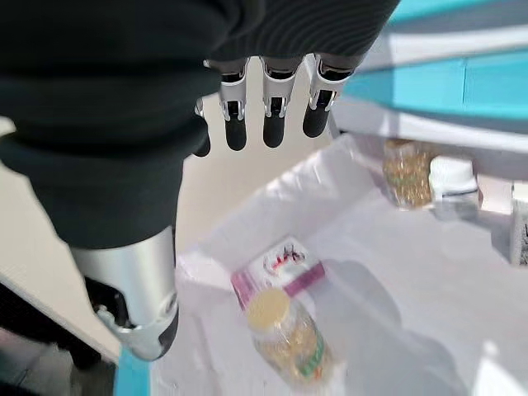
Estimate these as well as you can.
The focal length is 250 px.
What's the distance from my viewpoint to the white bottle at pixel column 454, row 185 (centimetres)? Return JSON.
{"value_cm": 28}
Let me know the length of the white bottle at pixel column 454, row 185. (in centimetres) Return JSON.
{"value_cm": 7}
